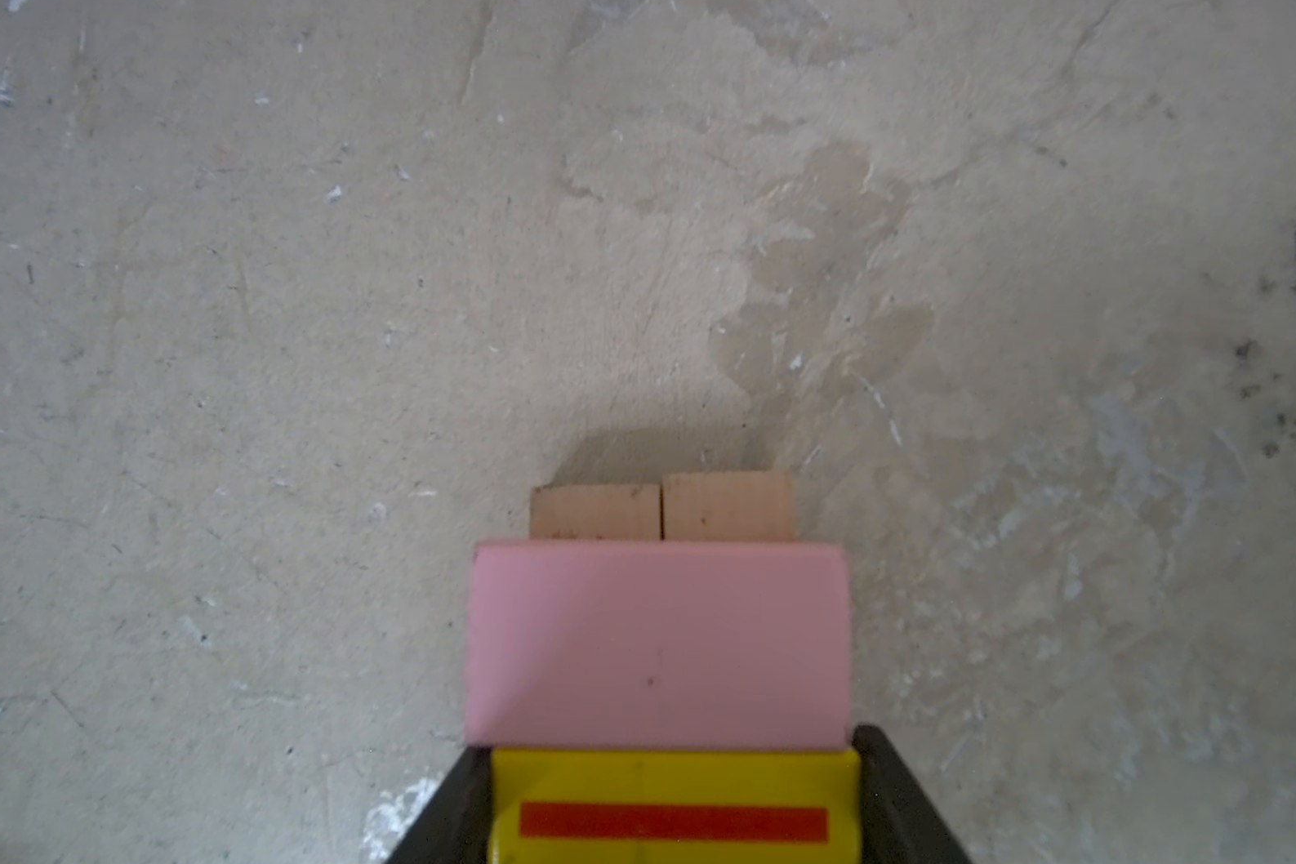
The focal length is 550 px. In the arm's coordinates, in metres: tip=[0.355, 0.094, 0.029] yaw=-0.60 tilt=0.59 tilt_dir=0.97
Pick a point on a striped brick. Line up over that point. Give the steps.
Striped brick: pixel (675, 857)
Going straight down, the gripper lands at: (654, 771)
Offset right in the image ~ 0.003 m
Offset up in the image ~ -0.006 m
Image right, in the arm's axes = (cos(yaw), sin(yaw)) = (cos(-0.60), sin(-0.60)) = (0.825, -0.565)
Image up, in the arm's axes = (-sin(yaw), cos(yaw)) = (0.565, 0.825)
Move = offset right * image right + offset up * image up = 0.003 * (0.825, -0.565) + (-0.006) * (0.565, 0.825) = (-0.001, -0.007) m
Target = tip + move = (0.355, 0.094) + (-0.001, -0.007) = (0.354, 0.087) m
Length of the move = sqrt((-0.001)**2 + (-0.007)**2) = 0.007 m
Lined up already (within 0.02 m)? 0.007 < 0.02, so yes
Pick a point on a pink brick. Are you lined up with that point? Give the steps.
Pink brick: pixel (659, 641)
Going straight down, the gripper lands at: (654, 771)
Offset right in the image ~ 0.001 m
Offset up in the image ~ 0.022 m
Image right, in the arm's axes = (cos(yaw), sin(yaw)) = (cos(-0.60), sin(-0.60)) = (0.825, -0.565)
Image up, in the arm's axes = (-sin(yaw), cos(yaw)) = (0.565, 0.825)
Move = offset right * image right + offset up * image up = 0.001 * (0.825, -0.565) + 0.022 * (0.565, 0.825) = (0.013, 0.018) m
Target = tip + move = (0.355, 0.094) + (0.013, 0.018) = (0.368, 0.112) m
Length of the move = sqrt(0.013**2 + 0.018**2) = 0.022 m
Lined up (within 0.02 m)? 0.022 >= 0.02, so no
